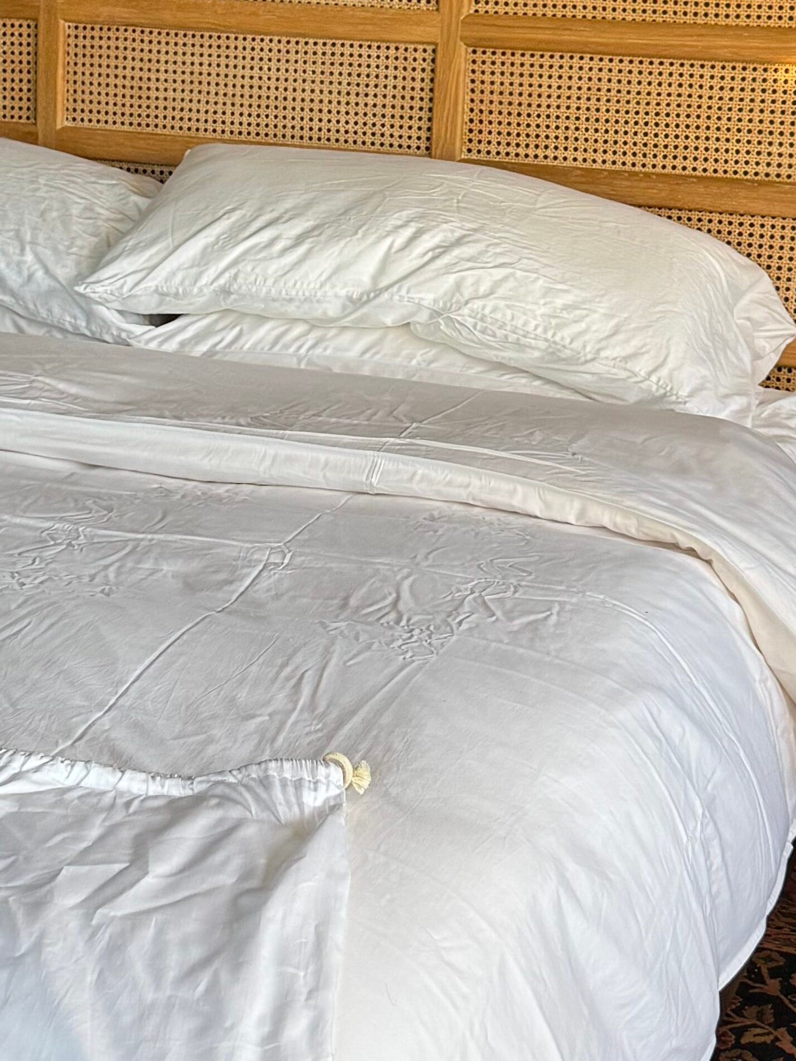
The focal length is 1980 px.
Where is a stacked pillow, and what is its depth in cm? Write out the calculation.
Pixel: (340, 351)
Edge pixels: (139, 335), (575, 396)
Size in pixels = √((575 − 139)² + (396 − 335)²) = 440 px
Physical size ≈ 49.0 cm
Depth = focal length × physical size / size in pixels = 1980 × 49.0 / 440 = 220.5 cm
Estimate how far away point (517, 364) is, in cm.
213.3
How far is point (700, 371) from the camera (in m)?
2.10
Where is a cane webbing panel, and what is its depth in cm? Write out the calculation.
Pixel: (250, 87)
Edge pixels: (68, 74), (431, 100)
Size in pixels = √((431 − 68)² + (100 − 74)²) = 364 px
Physical size ≈ 46.9 cm
Depth = focal length × physical size / size in pixels = 1980 × 46.9 / 364 = 255.1 cm
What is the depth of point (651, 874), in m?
1.51
